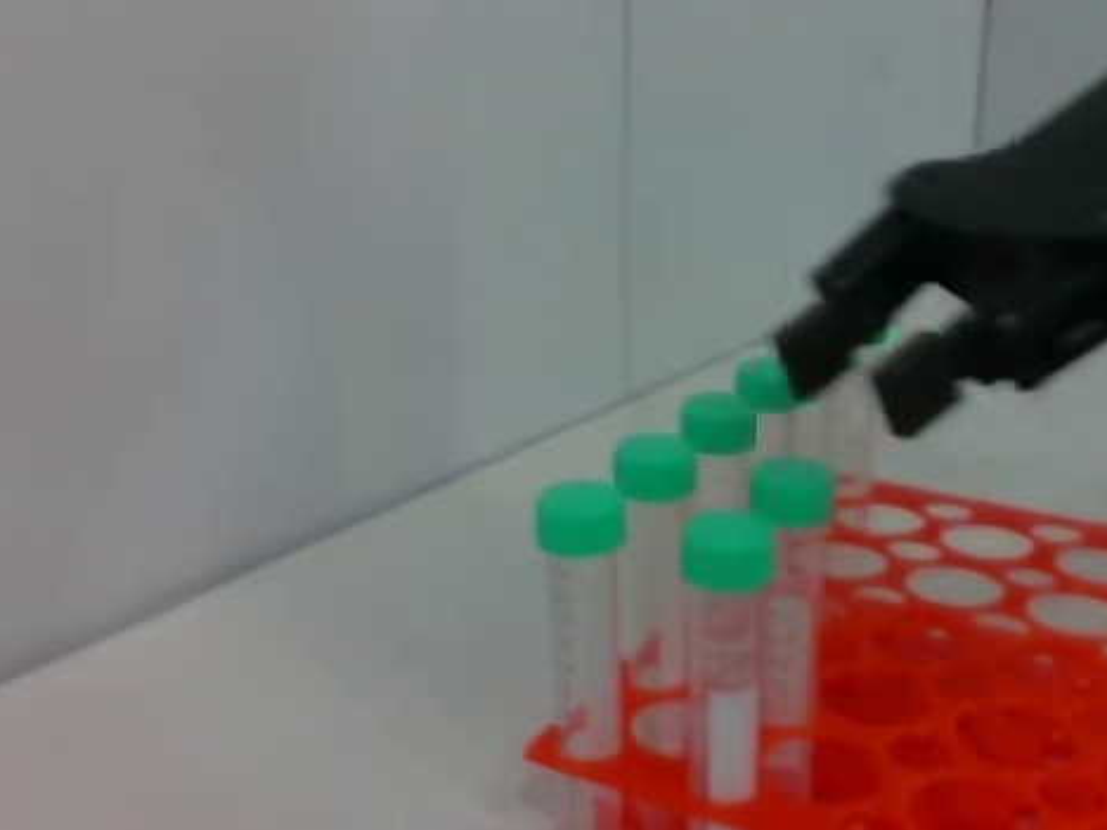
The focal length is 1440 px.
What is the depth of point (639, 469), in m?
0.367
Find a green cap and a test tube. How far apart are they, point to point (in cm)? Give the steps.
Green cap: at (727, 545), depth ~ 32.1 cm
Test tube: at (580, 514), depth ~ 33.6 cm
Gap across the image ~ 3.4 cm
Depth gap = 33.6 - 32.1 = 1.5 cm
Total distance = sqrt(gap across the image**2 + depth gap**2) = sqrt(3.4**2 + 1.5**2) = 3.7 cm
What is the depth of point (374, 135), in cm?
56.0
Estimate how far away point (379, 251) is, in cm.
57.6
